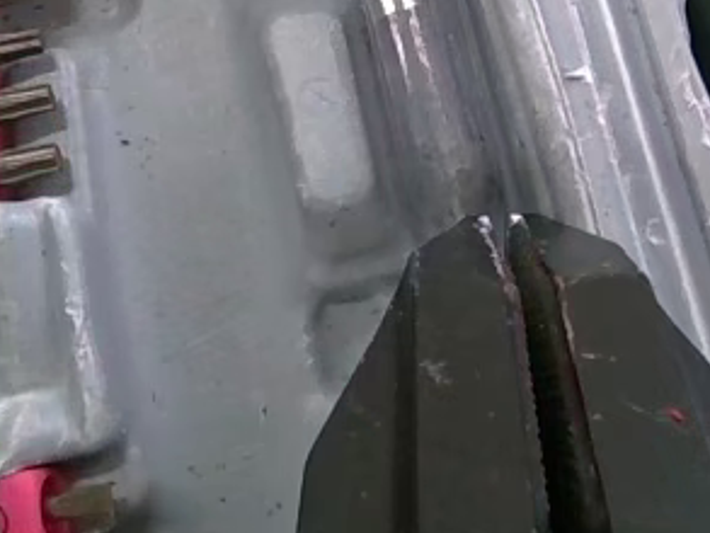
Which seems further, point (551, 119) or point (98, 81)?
point (98, 81)

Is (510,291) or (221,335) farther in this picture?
(221,335)

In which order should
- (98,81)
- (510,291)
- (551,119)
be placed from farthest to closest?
(98,81) → (551,119) → (510,291)

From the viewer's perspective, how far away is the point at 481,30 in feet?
0.353

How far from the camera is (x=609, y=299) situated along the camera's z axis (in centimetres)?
7.8

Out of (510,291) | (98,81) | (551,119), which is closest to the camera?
(510,291)

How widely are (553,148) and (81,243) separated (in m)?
0.055

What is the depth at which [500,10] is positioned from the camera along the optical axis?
10.5 cm

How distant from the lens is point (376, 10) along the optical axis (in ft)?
0.372

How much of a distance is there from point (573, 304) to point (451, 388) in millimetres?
16

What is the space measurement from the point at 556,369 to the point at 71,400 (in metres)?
0.060

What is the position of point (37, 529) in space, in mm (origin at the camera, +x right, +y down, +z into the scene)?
(-33, 27, 105)

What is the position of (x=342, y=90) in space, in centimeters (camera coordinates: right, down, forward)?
(-0.2, -2.2, 11.5)

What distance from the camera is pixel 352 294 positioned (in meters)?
0.112

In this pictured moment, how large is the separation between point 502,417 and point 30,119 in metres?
0.078

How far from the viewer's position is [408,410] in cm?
6.7

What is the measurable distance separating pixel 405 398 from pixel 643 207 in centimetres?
4.4

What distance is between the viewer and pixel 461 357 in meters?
0.069

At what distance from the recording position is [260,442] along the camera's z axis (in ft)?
0.366

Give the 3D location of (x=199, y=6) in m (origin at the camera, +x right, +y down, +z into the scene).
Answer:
(-0.020, -0.034, 0.122)

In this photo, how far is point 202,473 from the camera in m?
0.112

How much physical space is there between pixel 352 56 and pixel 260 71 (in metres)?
0.012
